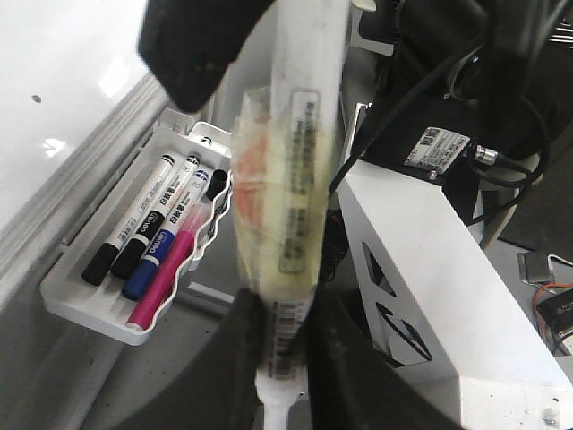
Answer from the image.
Point (354,140) is at a depth of 16.7 inches.
Relative to the camera, point (208,206) sits at a depth of 16.3 inches.
Looking through the camera, point (151,205) is about 15.5 inches away.
Taking depth into account, point (301,384) and point (354,140) are 13.1 inches apart.
Comparing point (277,333) with point (47,199), the nearer to the camera is point (277,333).
From the camera's viewpoint, the farther of point (174,292) and point (301,384) is point (174,292).
